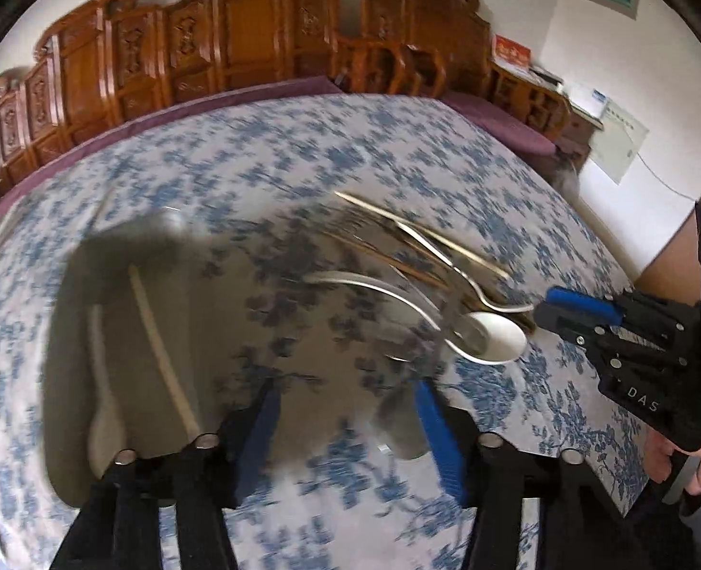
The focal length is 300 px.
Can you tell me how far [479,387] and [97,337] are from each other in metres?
0.30

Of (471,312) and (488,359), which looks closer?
(488,359)

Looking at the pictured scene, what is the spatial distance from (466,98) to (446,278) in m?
1.22

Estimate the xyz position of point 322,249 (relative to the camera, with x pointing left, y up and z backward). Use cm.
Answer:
(2.4, 3.1, -25.7)

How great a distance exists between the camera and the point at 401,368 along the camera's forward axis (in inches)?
7.74

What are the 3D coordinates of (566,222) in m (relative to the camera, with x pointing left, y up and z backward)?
(-0.326, 0.102, -0.352)

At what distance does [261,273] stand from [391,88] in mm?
698

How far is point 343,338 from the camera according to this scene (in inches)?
8.13

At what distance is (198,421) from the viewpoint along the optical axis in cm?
15.7

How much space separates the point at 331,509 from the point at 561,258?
35.9 cm

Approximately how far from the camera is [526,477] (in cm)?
5.6

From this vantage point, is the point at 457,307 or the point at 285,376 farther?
the point at 457,307

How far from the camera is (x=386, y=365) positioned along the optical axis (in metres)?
0.20

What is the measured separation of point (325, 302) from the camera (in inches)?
8.80

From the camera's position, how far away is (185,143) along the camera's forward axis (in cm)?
37.7

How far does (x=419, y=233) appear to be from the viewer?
27.0cm

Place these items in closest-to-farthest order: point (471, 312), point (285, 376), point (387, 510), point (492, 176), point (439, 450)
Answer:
1. point (439, 450)
2. point (387, 510)
3. point (285, 376)
4. point (471, 312)
5. point (492, 176)

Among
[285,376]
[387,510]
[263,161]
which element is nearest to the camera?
[387,510]

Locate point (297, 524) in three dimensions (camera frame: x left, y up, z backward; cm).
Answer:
(3.1, -13.8, -12.7)

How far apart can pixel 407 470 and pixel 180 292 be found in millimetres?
215

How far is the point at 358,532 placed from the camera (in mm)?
127

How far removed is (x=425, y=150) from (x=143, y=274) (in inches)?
15.87

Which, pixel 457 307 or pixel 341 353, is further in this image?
pixel 457 307
